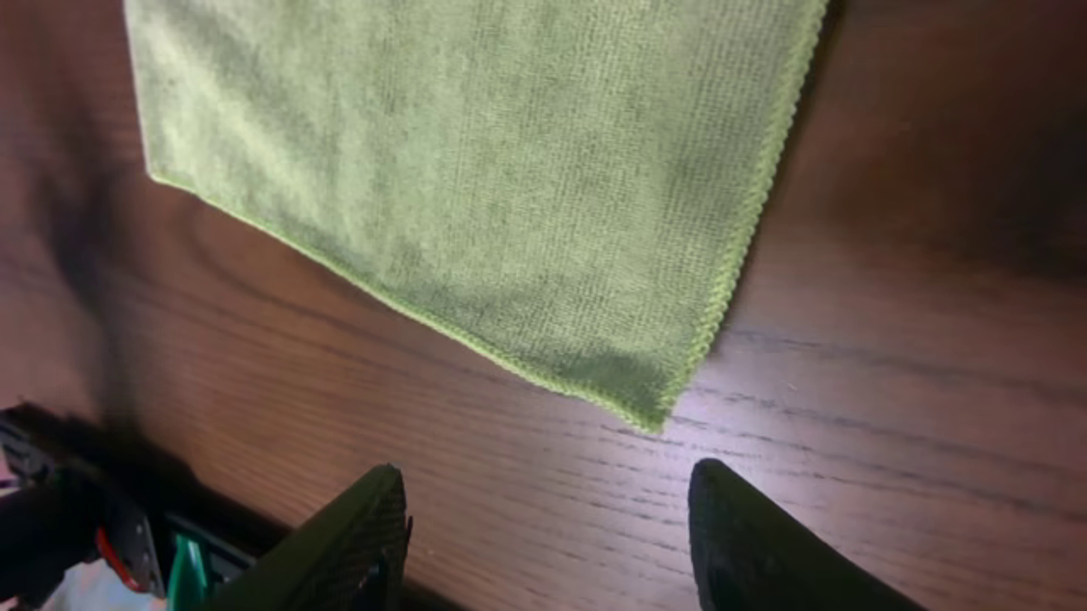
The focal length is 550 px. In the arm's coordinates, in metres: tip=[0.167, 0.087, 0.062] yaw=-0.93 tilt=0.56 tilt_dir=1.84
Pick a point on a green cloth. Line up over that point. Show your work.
Green cloth: at (506, 153)
Going straight down, the gripper lands at: (674, 370)
Offset right in the image ≈ -0.058 m
Offset up in the image ≈ 0.062 m
Image right, in the arm's axes = (cos(yaw), sin(yaw)) = (cos(-0.93), sin(-0.93)) = (0.598, -0.802)
Image up, in the arm's axes = (-sin(yaw), cos(yaw)) = (0.802, 0.598)
Move = offset right * image right + offset up * image up = -0.058 * (0.598, -0.802) + 0.062 * (0.802, 0.598) = (0.015, 0.084) m
New position = tip + move = (0.167, 0.087) + (0.015, 0.084) = (0.182, 0.171) m
Distance to move = sqrt(0.015^2 + 0.084^2) = 0.085 m
Lined up before moving (within 0.02 m)? 0.085 >= 0.02, so no
